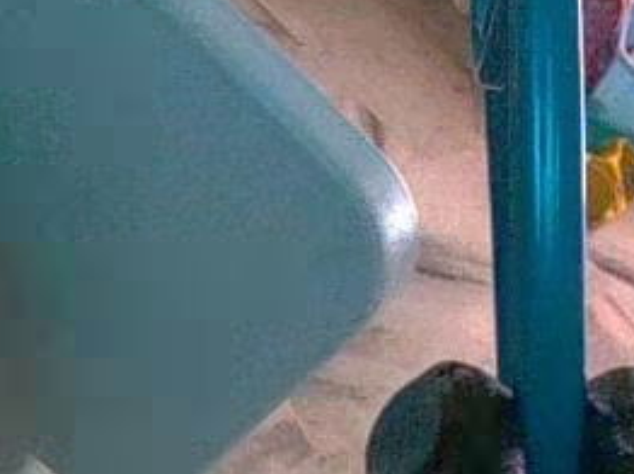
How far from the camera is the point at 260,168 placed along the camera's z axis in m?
0.301

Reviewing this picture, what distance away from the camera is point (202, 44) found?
0.302 metres

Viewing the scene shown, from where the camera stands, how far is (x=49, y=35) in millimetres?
320

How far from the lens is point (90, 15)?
12.31 inches

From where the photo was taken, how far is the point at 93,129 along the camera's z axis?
322 mm

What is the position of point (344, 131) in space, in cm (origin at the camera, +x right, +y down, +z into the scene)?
(1.0, -3.2, 30.7)

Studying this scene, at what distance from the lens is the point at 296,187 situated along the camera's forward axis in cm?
29.7

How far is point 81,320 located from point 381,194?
12.0cm

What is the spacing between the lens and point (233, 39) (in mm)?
308

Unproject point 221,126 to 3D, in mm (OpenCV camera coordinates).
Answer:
(-27, -32, 304)

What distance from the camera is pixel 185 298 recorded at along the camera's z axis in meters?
0.324

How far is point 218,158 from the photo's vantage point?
306 mm

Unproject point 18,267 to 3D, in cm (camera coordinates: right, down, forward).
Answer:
(-10.1, 1.2, 35.3)
